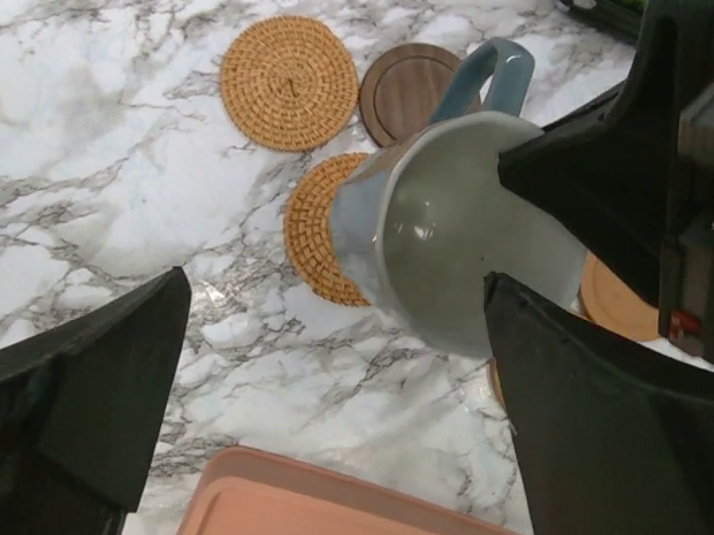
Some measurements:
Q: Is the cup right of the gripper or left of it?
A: Right.
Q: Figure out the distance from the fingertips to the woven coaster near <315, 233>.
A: Approx. 220 millimetres.
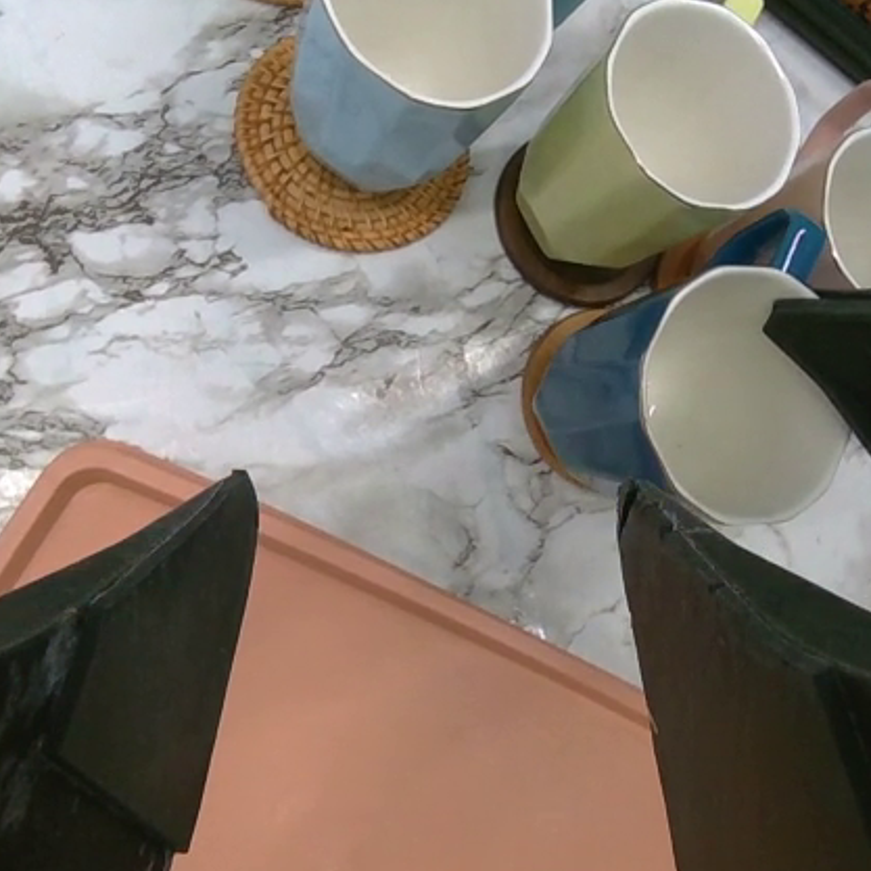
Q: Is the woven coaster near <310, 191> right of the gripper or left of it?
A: Left.
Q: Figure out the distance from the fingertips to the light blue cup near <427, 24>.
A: Approx. 215 millimetres.
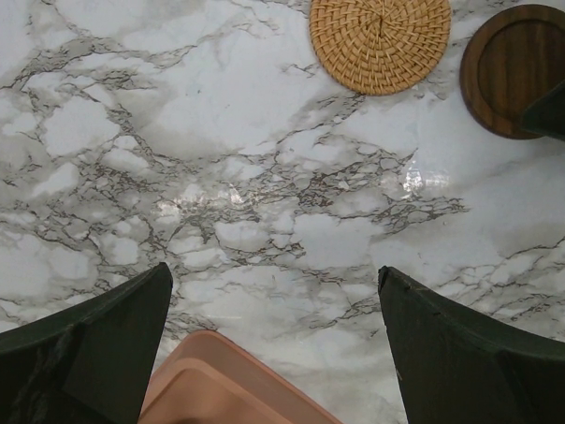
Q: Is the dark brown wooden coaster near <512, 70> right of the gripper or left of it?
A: Right.
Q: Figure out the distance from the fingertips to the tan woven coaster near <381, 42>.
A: Approx. 194 millimetres.
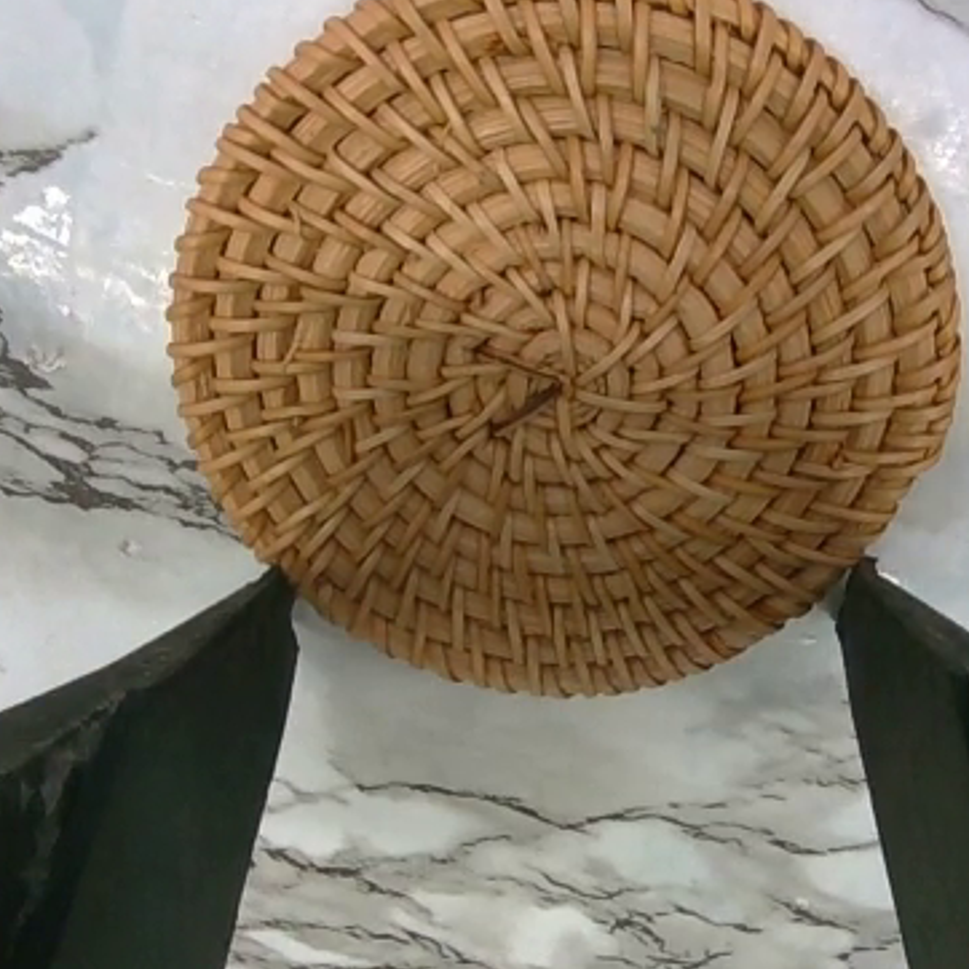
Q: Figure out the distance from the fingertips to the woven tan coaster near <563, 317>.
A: Approx. 41 millimetres.
